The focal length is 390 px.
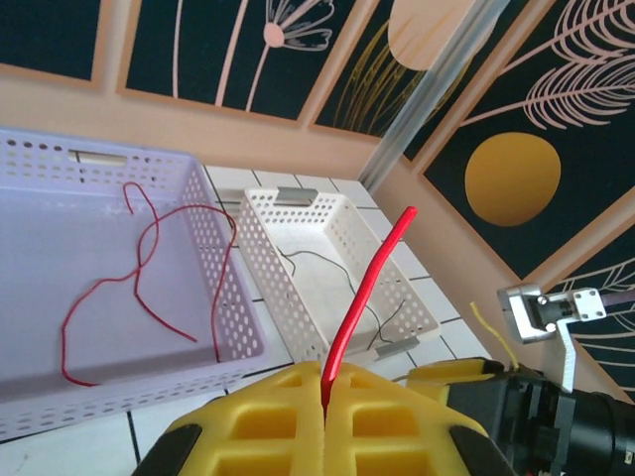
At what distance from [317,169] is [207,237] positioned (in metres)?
0.424

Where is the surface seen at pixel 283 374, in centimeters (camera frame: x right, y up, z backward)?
(-0.7, -2.9, -8.3)

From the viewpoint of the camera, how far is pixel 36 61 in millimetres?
481

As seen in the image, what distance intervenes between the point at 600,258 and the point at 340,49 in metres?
0.554

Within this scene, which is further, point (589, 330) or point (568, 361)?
point (589, 330)

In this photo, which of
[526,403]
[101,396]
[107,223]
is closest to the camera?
[526,403]

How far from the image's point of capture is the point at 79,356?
1.258 ft

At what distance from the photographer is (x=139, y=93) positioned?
0.569 metres

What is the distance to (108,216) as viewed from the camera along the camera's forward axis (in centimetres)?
52.0

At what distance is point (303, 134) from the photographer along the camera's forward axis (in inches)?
30.83

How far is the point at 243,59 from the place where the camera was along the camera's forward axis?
0.608m

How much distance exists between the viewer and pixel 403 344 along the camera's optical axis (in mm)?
493

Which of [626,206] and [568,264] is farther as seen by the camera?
[568,264]

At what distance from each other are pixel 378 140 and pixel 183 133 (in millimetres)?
452

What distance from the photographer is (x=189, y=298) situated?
488mm

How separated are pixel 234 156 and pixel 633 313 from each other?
2.336 feet

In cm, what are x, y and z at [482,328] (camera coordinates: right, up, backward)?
(33.1, -17.5, -77.3)

